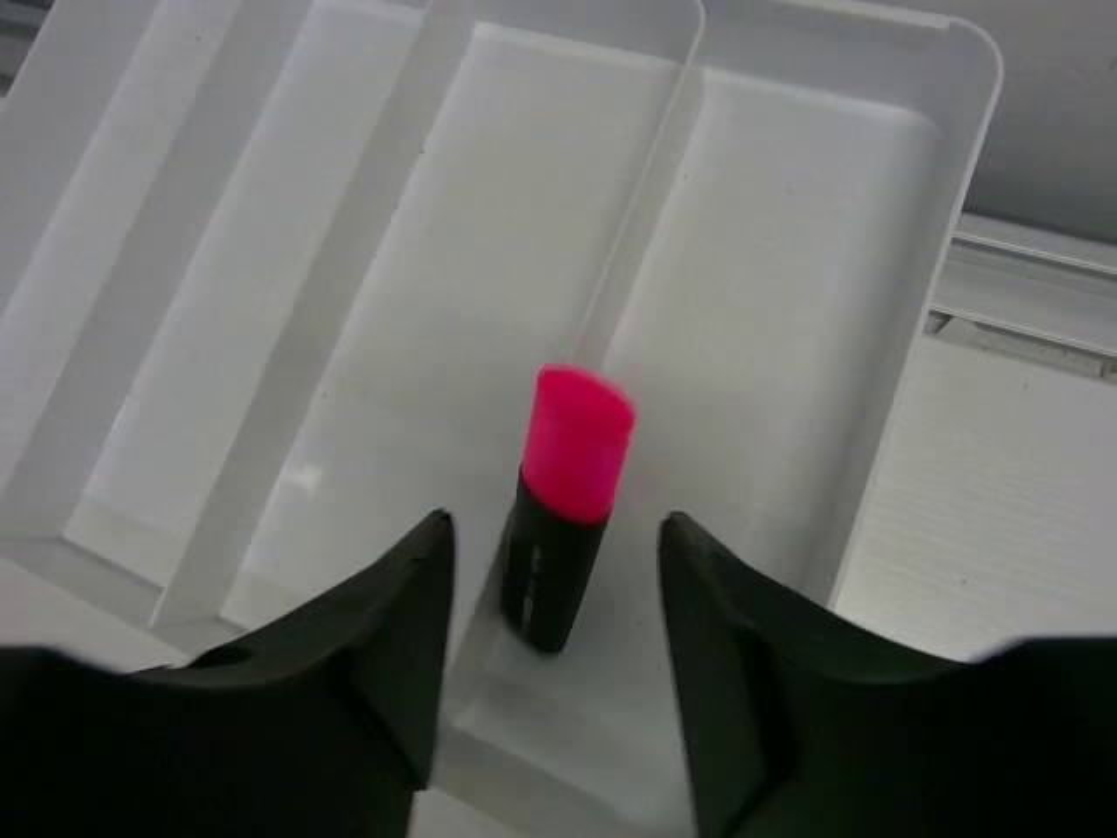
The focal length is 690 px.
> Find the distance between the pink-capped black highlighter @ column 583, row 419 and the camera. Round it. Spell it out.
seventeen centimetres
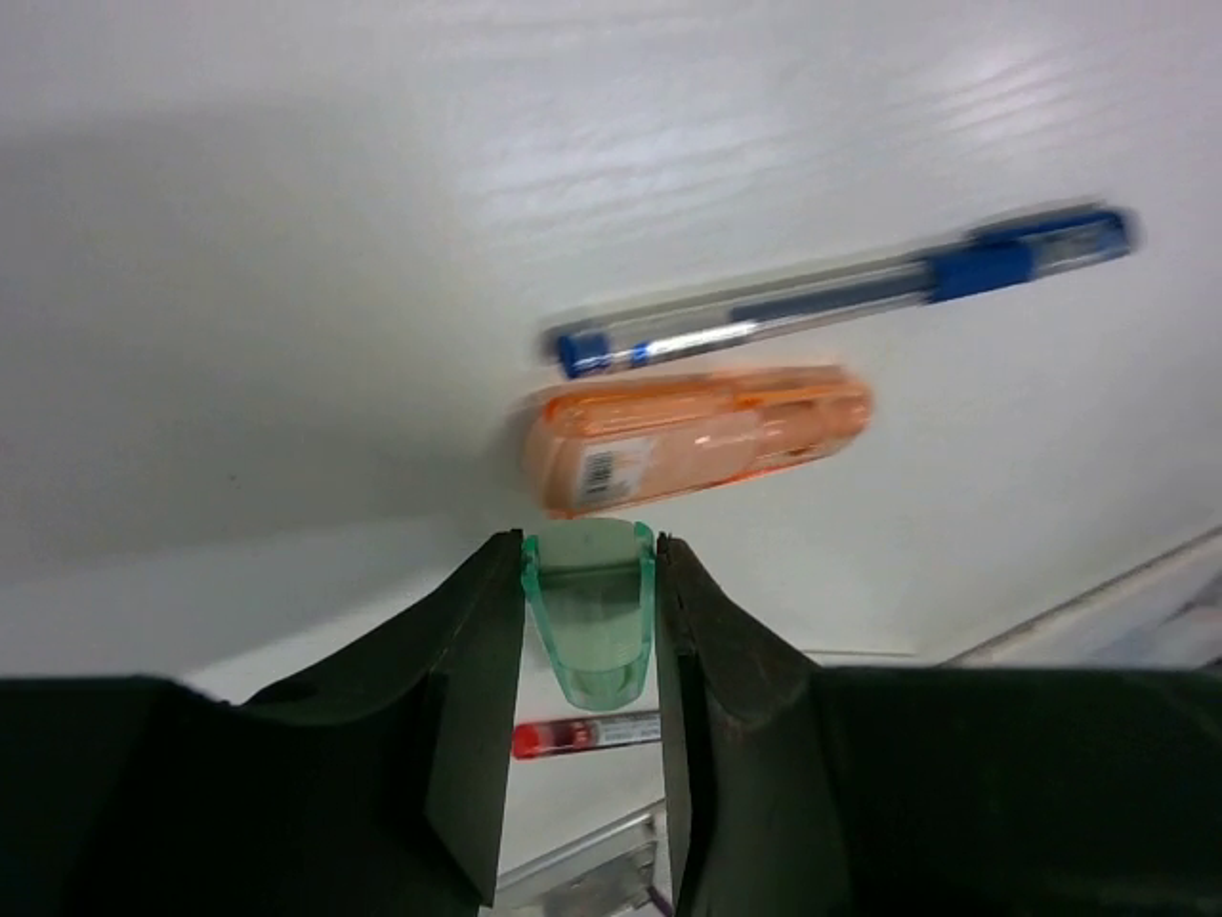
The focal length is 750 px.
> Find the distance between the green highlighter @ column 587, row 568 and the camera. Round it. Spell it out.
fourteen centimetres
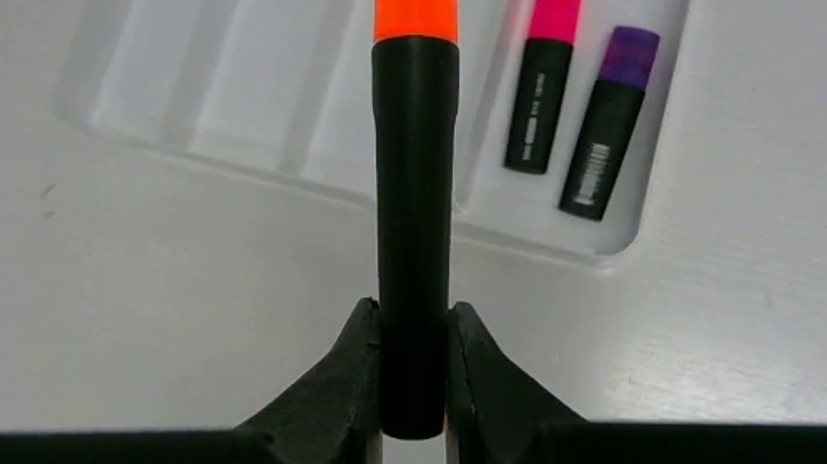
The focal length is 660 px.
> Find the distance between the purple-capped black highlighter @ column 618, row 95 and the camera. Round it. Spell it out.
thirty-four centimetres
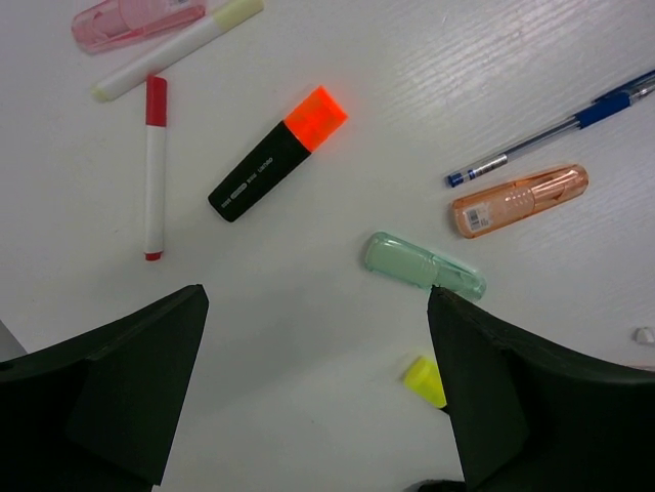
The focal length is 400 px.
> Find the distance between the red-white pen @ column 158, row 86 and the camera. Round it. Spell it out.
twenty-five centimetres
